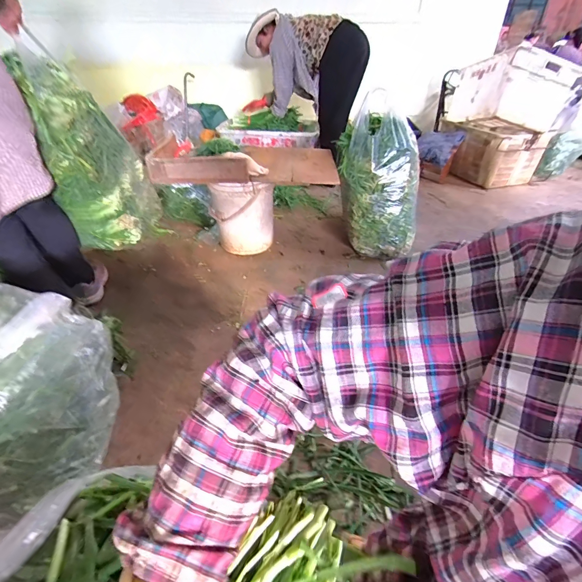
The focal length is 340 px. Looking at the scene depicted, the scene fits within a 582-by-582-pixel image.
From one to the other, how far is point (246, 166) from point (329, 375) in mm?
1279

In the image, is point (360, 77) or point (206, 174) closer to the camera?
point (206, 174)

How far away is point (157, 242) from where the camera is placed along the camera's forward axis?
1.84 metres

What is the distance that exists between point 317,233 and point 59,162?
1.22 m

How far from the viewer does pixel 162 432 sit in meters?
0.96

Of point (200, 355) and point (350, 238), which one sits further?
point (350, 238)

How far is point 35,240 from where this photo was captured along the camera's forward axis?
1148 mm

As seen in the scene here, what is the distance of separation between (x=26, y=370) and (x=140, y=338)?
47.3 cm

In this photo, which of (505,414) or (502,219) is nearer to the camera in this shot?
(505,414)

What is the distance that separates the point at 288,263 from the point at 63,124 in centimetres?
104.4

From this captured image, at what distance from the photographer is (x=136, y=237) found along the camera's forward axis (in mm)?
1357

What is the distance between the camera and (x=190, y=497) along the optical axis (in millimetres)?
240

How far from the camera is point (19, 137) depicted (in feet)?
3.05

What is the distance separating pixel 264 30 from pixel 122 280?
2.05 m

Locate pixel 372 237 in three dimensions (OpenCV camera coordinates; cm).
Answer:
(40.0, -26.1, 164.5)

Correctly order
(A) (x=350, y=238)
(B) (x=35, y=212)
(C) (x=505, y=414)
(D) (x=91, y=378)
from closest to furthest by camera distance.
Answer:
(C) (x=505, y=414) < (D) (x=91, y=378) < (B) (x=35, y=212) < (A) (x=350, y=238)

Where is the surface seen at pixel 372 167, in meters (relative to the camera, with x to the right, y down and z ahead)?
(0.355, -0.539, 1.470)

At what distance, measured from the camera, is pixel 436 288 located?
0.21 m

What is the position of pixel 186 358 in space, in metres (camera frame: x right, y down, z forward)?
(-0.357, 0.229, 1.151)

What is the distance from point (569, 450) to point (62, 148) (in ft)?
4.33

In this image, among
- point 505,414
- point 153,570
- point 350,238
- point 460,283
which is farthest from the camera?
point 350,238

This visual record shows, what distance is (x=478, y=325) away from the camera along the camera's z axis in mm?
186

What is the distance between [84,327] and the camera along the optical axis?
832mm
